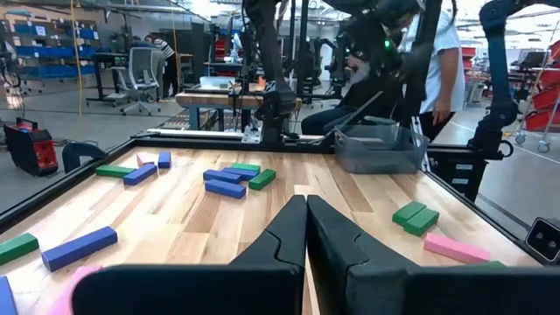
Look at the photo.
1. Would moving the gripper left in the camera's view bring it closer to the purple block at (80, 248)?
Yes.
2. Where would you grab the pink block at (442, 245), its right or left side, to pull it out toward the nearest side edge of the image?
Right.
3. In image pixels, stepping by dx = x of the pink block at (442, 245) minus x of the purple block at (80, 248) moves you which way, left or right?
Right.
